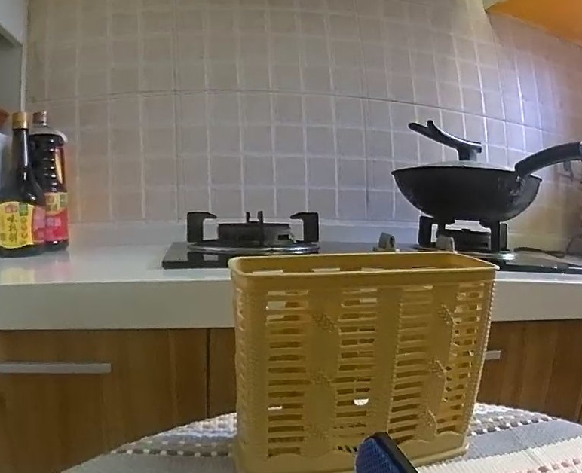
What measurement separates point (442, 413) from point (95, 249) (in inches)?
28.34

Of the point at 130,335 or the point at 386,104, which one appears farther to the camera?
the point at 386,104

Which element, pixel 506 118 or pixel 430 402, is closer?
pixel 430 402

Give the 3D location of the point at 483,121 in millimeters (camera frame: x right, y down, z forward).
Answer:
(546, -328, 1191)

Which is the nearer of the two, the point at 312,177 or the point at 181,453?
the point at 181,453

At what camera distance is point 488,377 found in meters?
0.556

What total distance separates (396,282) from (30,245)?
2.199 ft

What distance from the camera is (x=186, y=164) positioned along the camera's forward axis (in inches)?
40.47

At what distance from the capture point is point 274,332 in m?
0.273

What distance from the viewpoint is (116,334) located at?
1.456 feet

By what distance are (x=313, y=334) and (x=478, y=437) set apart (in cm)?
19.3

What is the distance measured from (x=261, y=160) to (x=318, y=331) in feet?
2.711

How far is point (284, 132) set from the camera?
107.3 centimetres

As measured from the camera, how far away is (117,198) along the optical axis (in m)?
0.997

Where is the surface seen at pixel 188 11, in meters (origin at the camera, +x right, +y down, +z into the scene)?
(-0.212, -0.551, 1.012)

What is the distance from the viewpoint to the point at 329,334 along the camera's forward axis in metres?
0.278

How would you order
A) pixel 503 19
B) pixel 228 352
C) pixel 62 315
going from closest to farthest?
1. pixel 62 315
2. pixel 228 352
3. pixel 503 19

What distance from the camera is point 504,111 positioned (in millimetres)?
1206

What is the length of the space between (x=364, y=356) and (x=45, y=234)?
0.721 metres

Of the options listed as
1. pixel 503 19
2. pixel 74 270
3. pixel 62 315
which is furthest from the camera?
pixel 503 19

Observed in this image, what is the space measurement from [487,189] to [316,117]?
470 millimetres

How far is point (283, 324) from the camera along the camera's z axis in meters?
0.272

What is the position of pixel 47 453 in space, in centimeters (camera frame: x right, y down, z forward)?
(-27.4, 24.9, 43.8)
